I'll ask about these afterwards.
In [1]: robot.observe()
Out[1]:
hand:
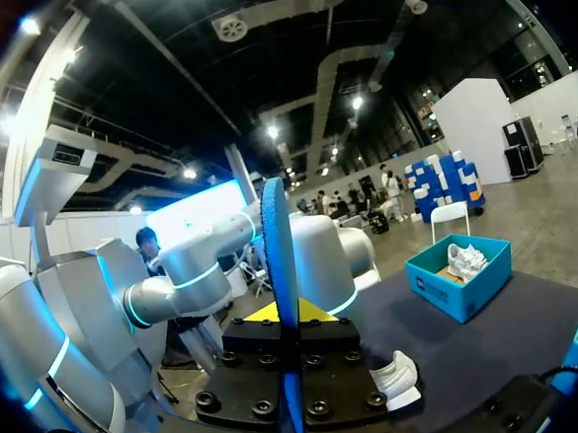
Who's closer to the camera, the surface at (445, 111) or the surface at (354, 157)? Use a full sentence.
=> From the camera's viewpoint, the closer of the surface at (445, 111) and the surface at (354, 157) is the surface at (445, 111).
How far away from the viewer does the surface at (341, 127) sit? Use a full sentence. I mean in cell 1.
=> Measured from the camera, the surface at (341, 127) is 22.9 ft away.
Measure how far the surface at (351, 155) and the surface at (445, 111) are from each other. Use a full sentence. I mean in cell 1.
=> The surface at (445, 111) lies at a distance from the surface at (351, 155) of about 12.5 ft.
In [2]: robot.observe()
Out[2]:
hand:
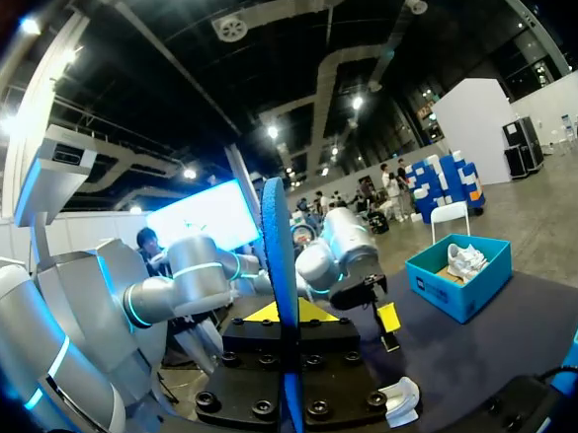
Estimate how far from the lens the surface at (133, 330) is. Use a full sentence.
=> Relative to the camera, the surface at (133, 330) sits at a depth of 1.2 ft.
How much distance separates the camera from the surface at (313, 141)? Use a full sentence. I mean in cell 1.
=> Relative to the camera, the surface at (313, 141) sits at a depth of 22.6 ft.
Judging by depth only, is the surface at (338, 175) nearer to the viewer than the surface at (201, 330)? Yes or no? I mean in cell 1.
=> No
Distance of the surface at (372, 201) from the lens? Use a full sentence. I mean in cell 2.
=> The distance from the camera to the surface at (372, 201) is 19.5 ft.
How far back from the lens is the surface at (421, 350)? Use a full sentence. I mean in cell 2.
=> The scene depth at the surface at (421, 350) is 1.4 ft.
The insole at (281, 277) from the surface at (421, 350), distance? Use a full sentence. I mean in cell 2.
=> The straight-line distance between the insole at (281, 277) and the surface at (421, 350) is 2.1 ft.
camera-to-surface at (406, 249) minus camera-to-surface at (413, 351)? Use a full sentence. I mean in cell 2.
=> The depth offset of the surface at (406, 249) relative to the surface at (413, 351) is 8.8 ft.
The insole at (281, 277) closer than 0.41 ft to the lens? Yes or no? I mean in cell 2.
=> Yes
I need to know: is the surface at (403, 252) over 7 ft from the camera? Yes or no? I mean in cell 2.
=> Yes
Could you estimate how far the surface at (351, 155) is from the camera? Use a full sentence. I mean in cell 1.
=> The estimated depth of the surface at (351, 155) from the camera is 23.1 ft.
